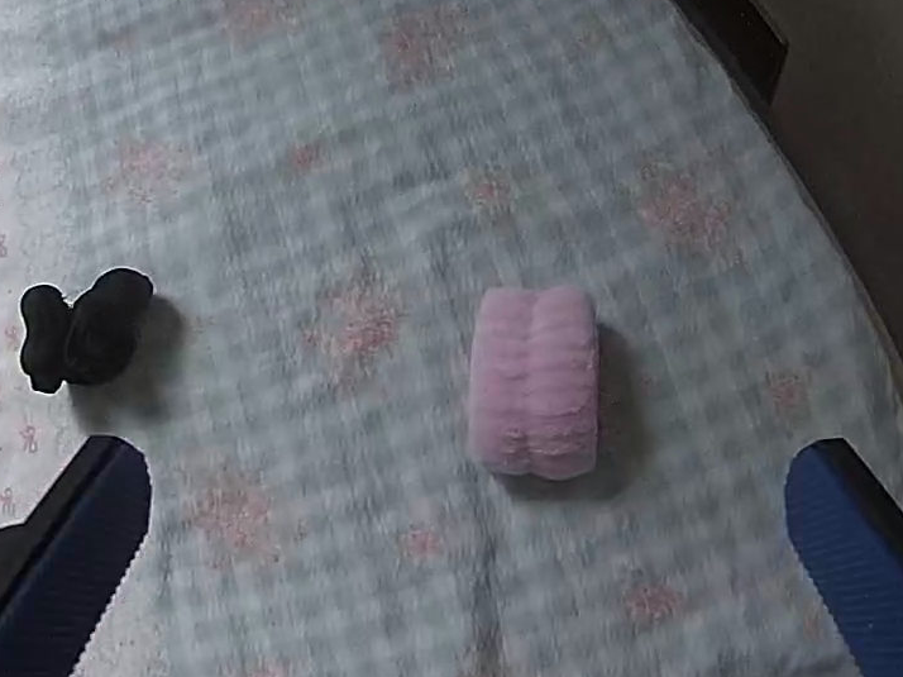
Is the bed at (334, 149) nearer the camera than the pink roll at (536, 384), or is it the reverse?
Looking at the bed at (334, 149) and the pink roll at (536, 384), the camera sits closer to the pink roll.
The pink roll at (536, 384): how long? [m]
At its longest, the pink roll at (536, 384) measures roughly 0.078 m.
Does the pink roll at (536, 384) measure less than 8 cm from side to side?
Yes
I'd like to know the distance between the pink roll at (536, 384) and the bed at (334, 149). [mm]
The pink roll at (536, 384) and the bed at (334, 149) sit about 175 mm from each other.
